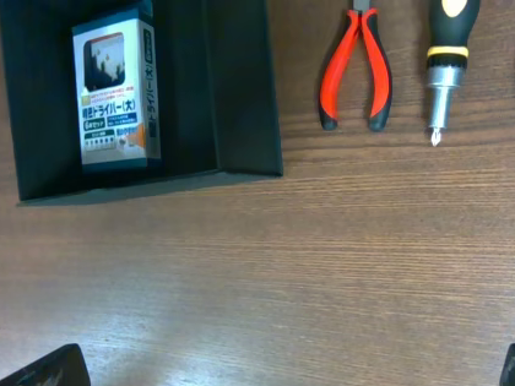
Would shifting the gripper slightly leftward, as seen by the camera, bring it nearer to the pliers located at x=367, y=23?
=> No.
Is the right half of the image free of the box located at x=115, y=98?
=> Yes.
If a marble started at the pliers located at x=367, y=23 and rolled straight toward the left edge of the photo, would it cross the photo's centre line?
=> Yes.
